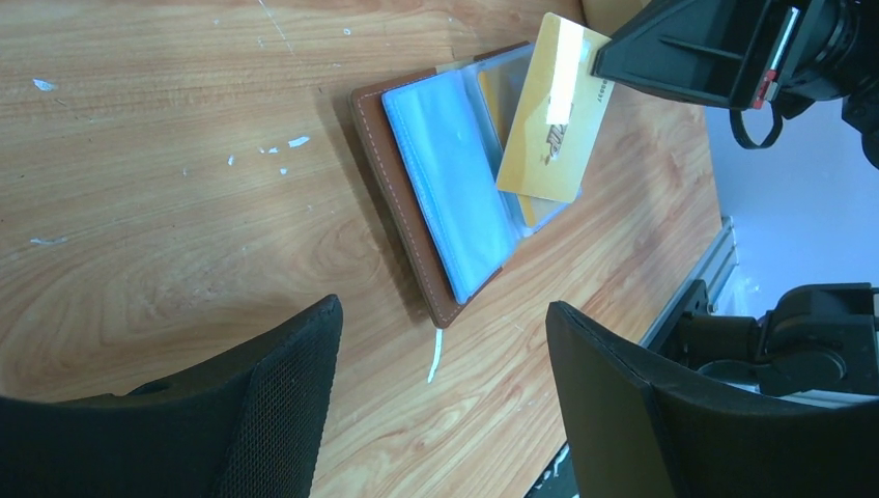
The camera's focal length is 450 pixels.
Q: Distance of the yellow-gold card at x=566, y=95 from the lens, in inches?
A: 8.8 inches
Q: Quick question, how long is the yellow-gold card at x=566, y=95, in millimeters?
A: 84 millimeters
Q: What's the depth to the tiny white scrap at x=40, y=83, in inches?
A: 4.4 inches
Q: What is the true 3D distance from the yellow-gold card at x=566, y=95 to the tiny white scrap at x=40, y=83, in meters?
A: 0.200 meters
